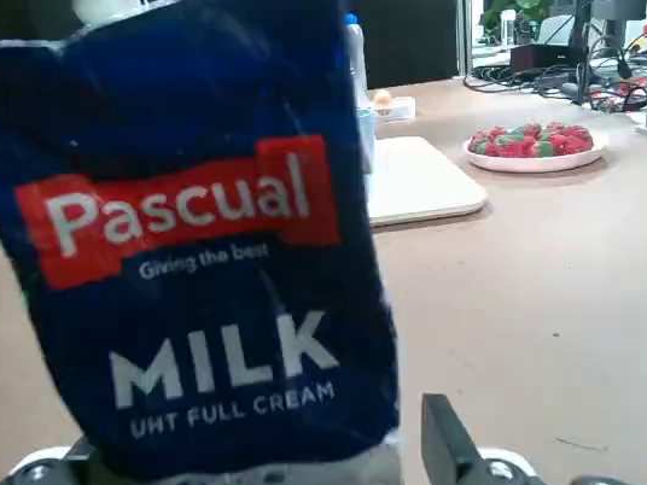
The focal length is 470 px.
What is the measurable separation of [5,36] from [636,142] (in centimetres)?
113.5

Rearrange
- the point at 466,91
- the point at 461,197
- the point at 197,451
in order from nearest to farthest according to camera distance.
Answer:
the point at 197,451
the point at 461,197
the point at 466,91

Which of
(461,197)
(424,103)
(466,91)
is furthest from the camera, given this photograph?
(466,91)

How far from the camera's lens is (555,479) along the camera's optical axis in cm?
20.6

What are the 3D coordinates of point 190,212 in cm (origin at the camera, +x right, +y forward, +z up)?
(-2.5, 8.8, 0.6)

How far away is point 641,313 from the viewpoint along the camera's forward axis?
11.98 inches

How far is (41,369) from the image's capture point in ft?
1.095

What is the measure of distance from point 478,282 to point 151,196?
1.050 ft

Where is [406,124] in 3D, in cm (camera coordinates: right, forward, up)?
(17.8, 100.8, 25.4)

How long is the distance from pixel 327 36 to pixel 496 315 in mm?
286

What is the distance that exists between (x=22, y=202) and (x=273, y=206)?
0.153ft

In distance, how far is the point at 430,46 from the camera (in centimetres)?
167.5

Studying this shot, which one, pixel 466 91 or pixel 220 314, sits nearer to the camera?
pixel 220 314

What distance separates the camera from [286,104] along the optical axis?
81 millimetres

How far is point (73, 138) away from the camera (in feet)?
0.269

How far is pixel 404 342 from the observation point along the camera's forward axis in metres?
0.310

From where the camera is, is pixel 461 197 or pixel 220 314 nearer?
pixel 220 314

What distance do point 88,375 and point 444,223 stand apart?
0.427 meters

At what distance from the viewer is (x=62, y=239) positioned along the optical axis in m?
0.087

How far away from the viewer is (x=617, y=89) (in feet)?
3.168

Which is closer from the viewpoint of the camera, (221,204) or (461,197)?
(221,204)

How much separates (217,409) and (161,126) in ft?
0.191

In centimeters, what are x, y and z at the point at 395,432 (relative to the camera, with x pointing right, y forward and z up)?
(1.6, 10.3, -4.2)
